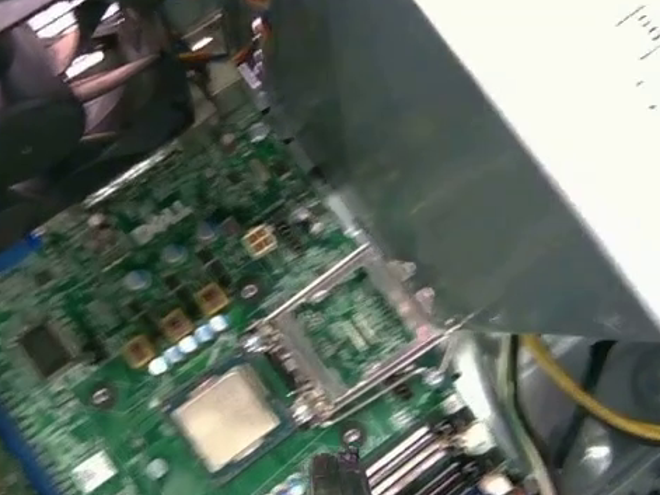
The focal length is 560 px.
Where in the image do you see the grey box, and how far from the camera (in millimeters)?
[516, 110], 109 millimeters

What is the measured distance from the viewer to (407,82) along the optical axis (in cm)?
13.4

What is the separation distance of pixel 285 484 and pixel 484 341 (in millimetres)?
109

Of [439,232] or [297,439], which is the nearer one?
[439,232]

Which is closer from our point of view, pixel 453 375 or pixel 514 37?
pixel 514 37

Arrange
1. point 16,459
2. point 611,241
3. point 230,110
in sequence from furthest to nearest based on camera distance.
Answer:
point 230,110, point 16,459, point 611,241

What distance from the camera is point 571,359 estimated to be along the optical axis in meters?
0.261

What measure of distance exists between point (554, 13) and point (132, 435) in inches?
8.27

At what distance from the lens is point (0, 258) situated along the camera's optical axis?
8.84 inches

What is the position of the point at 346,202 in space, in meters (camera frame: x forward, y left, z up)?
(0.252, -0.007, 0.020)

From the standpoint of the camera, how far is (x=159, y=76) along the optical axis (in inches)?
6.46

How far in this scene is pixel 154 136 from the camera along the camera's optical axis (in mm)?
185

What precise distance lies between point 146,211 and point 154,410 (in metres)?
0.085

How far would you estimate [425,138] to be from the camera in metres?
0.144

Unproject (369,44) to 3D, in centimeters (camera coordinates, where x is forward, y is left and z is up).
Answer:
(13.9, -1.0, 5.0)

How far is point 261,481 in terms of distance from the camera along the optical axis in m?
0.228

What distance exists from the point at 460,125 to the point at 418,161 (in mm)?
32

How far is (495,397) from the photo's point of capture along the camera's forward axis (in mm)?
252
